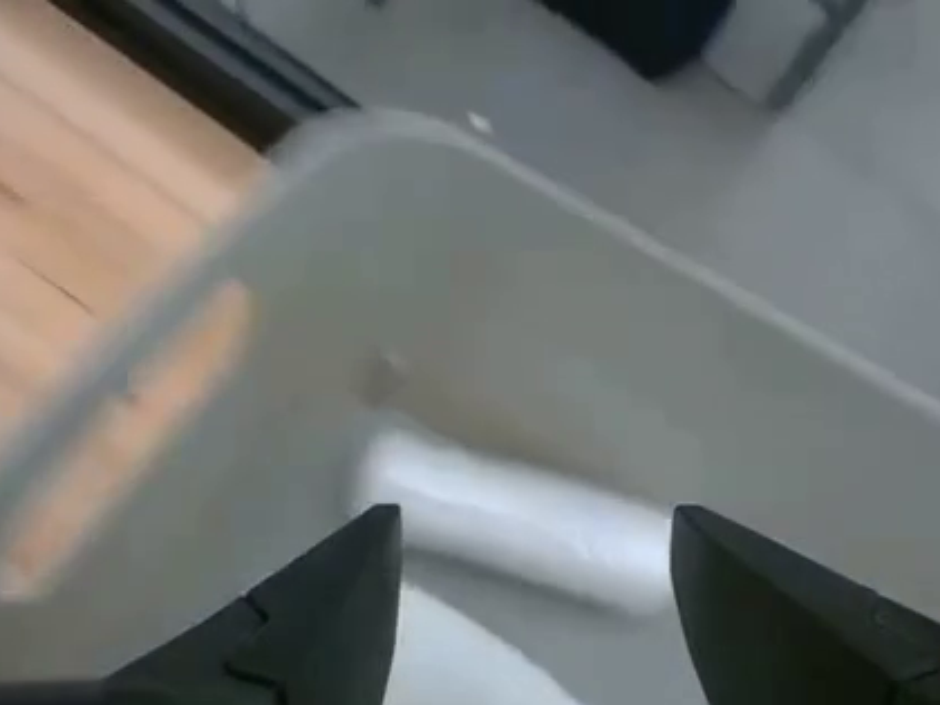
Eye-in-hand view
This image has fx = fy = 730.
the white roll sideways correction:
left 0.4 centimetres
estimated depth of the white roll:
17.8 centimetres
